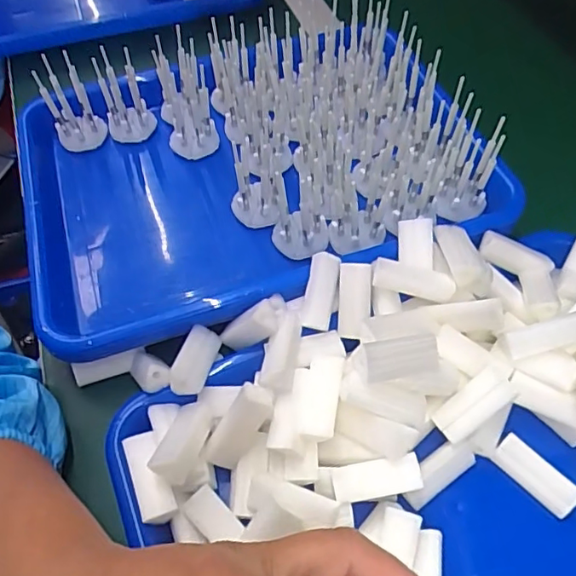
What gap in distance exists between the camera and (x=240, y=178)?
376 millimetres

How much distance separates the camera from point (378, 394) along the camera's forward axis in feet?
0.948

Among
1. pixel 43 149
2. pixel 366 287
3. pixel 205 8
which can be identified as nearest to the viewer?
pixel 366 287

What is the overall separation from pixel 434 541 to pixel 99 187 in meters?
0.334

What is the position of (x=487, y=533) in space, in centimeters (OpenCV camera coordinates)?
(10.7, 13.2, 30.1)

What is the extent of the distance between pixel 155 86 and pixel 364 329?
0.282 meters

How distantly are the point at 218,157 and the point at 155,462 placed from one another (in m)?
0.254

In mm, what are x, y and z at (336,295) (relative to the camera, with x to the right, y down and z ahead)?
(30, 4, 339)

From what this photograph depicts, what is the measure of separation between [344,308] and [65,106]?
270mm

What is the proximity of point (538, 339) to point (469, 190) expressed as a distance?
12.4cm

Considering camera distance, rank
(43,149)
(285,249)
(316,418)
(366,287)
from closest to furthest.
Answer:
(316,418), (366,287), (285,249), (43,149)

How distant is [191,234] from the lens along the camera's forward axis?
397mm

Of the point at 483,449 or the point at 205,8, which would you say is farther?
the point at 205,8

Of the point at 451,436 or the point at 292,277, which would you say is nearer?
the point at 451,436

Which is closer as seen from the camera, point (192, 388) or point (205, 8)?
point (192, 388)

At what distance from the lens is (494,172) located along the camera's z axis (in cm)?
36.8

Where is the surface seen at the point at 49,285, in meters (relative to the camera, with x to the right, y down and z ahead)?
(-0.159, -0.001, 0.360)

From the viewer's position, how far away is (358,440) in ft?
0.972

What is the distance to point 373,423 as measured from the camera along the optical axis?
29.0 centimetres

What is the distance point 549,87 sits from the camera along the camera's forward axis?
40.31 inches

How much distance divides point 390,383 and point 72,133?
0.313m

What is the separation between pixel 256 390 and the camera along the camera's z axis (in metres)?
0.299

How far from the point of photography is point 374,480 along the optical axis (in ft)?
0.934
